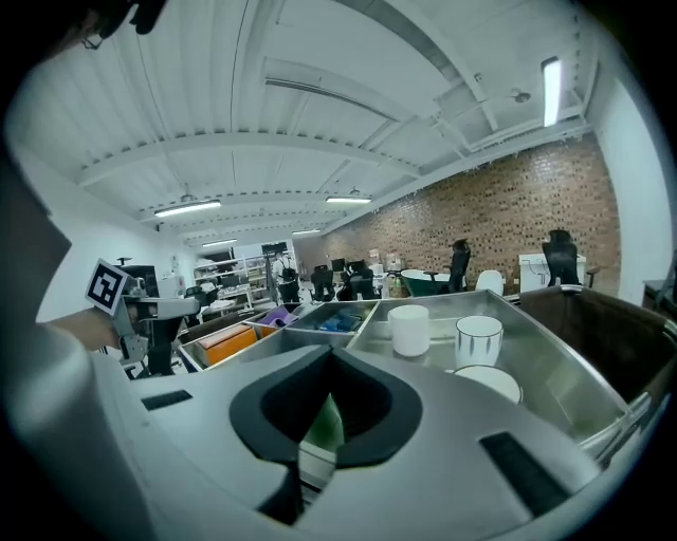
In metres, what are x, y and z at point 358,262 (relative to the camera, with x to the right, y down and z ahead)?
(0.340, -0.097, 2.424)

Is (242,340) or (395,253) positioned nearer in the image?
(242,340)

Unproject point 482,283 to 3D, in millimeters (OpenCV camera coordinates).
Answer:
(2316, 235, 1985)

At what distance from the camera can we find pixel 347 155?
2.042 meters

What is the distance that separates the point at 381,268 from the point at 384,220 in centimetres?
129.8

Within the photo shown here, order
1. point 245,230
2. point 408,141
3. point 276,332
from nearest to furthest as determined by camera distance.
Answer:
point 276,332, point 408,141, point 245,230

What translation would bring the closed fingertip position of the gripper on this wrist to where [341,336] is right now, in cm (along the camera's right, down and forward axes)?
(1.8, 9.0, 21.4)

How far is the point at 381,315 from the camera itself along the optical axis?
488 mm

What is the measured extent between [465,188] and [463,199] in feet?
0.655

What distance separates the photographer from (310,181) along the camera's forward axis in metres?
2.992

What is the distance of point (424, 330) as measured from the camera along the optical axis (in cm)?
28.8

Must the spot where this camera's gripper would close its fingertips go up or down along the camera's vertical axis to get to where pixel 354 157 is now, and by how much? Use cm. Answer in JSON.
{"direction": "up", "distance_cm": 172.8}

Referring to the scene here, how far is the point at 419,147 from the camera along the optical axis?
2.143 metres

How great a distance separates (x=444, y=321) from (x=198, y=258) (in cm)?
552.2

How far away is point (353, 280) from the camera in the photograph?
8.038 feet

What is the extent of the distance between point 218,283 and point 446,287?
5522mm

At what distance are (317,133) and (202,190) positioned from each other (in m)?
2.280

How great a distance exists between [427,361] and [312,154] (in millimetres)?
2760

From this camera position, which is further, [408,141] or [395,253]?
[395,253]

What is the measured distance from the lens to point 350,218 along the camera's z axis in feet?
15.597

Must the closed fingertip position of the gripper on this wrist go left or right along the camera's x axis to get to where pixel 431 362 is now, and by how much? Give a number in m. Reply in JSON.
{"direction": "right", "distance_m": 0.197}

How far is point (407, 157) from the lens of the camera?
249.5 centimetres

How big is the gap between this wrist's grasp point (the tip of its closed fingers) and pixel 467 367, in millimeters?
158

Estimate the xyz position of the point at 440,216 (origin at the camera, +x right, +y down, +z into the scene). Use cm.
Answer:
(211.4, -106.8, 280.0)

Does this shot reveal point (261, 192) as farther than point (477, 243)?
Yes

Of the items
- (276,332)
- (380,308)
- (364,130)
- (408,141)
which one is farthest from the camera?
(408,141)

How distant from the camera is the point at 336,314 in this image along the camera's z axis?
574mm
